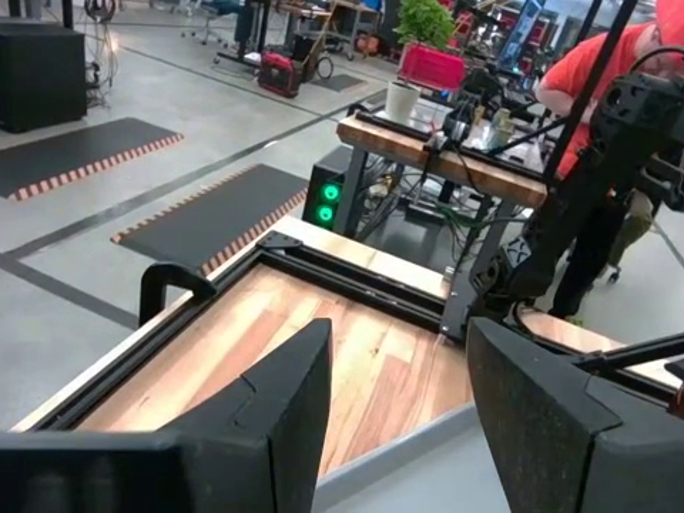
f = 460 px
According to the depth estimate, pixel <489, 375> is 3.5 in from the camera.
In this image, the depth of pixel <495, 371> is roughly 3.4 in.
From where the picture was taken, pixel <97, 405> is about 18.4 in away.
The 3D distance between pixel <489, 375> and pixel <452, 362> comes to 23.4 in.
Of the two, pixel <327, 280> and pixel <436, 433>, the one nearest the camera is pixel <436, 433>.
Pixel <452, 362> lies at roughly 25.8 in from the camera.
